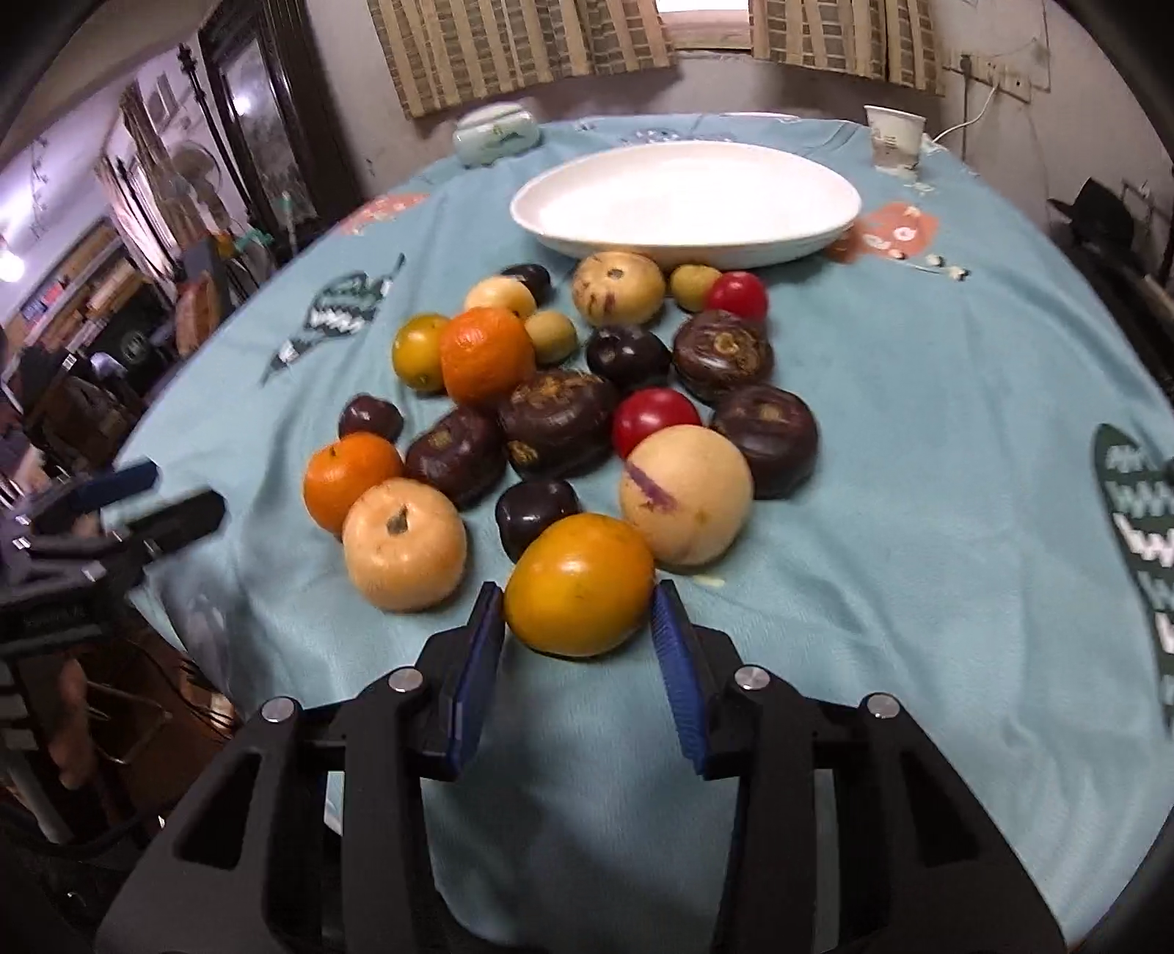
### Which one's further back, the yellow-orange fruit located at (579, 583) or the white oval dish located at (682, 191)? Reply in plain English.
The more distant is the white oval dish.

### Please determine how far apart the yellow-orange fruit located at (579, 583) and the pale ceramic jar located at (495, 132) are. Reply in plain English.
About 68.0 centimetres, straight-line.

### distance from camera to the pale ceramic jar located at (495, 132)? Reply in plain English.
Depth: 50.9 centimetres.

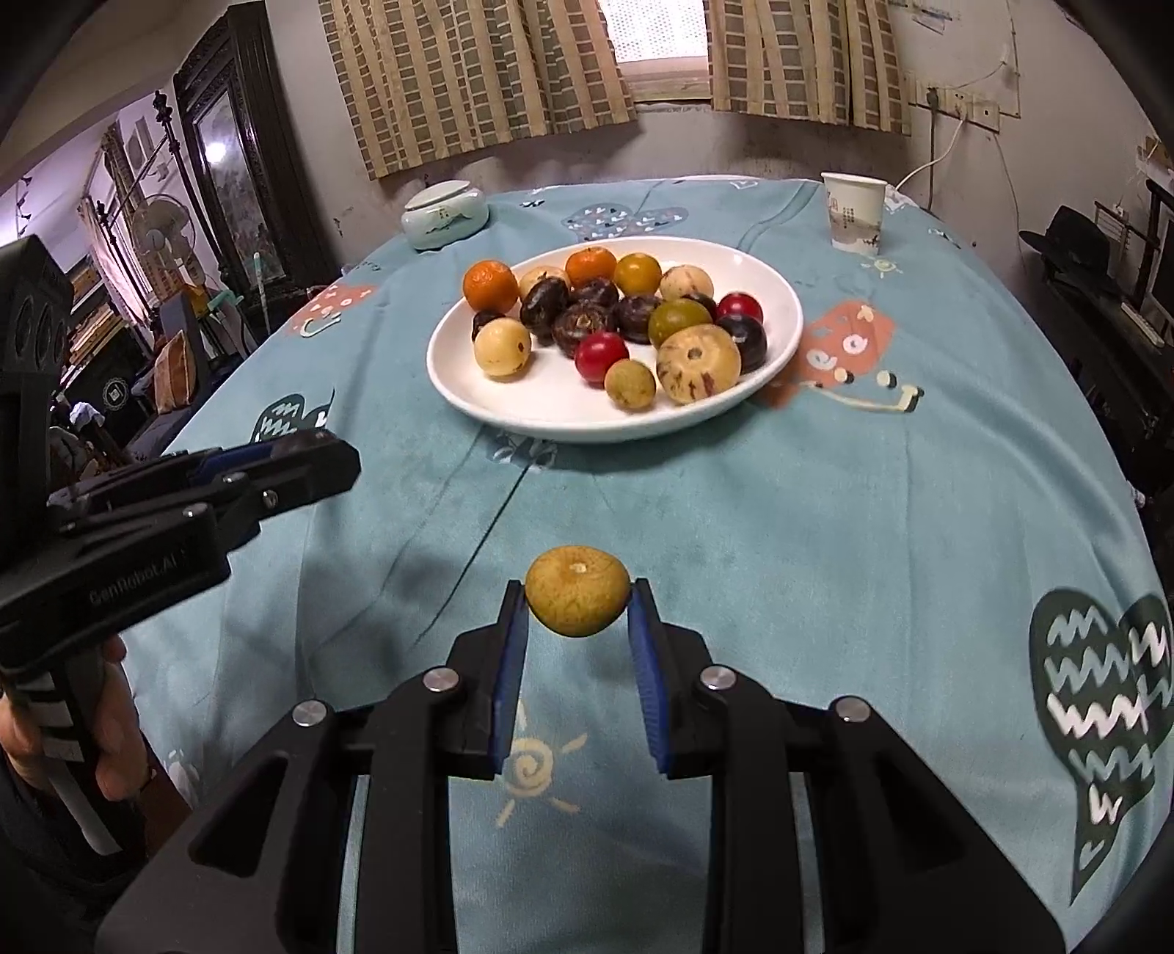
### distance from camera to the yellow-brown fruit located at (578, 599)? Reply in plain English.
Depth: 10.6 centimetres.

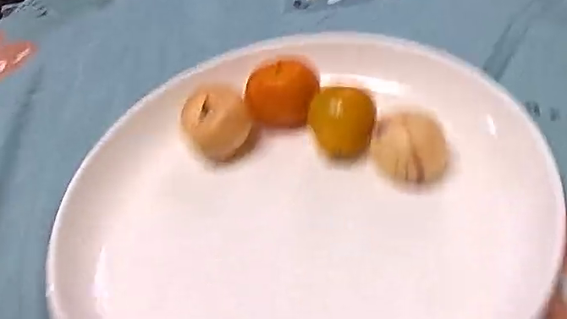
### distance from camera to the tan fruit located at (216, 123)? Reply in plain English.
Depth: 28.0 centimetres.

